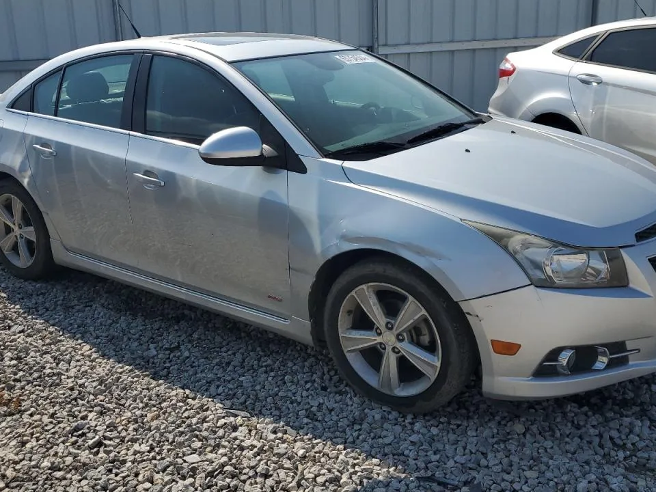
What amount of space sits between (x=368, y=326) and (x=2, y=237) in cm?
310

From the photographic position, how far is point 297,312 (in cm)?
381

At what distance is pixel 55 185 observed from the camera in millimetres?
4825

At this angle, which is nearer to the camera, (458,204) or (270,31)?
(458,204)

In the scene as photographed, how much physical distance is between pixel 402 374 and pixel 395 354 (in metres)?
0.16

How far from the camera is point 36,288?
5316mm

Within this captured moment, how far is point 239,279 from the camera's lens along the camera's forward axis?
3.98m

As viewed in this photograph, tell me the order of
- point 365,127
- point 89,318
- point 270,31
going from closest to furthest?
point 365,127 < point 89,318 < point 270,31

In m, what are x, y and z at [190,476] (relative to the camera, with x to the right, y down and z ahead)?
(-0.56, 0.94, 3.22)

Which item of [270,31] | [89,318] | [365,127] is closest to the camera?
[365,127]

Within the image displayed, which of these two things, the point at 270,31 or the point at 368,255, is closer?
the point at 368,255

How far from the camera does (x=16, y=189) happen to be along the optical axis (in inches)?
204

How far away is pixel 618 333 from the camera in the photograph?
3.25 metres

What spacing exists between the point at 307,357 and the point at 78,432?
4.05 ft

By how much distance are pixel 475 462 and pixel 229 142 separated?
1805 millimetres

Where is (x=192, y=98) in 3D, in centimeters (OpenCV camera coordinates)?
(-74, -80, 423)

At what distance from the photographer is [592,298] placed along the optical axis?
317 centimetres

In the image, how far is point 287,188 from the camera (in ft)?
12.2

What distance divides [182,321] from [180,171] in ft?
3.51

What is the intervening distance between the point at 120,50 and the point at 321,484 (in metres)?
2.89

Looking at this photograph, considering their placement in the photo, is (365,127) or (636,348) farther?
(365,127)

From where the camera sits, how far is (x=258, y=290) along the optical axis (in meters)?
3.92

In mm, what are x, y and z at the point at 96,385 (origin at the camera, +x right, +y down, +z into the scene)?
(-1183, 711, 4012)
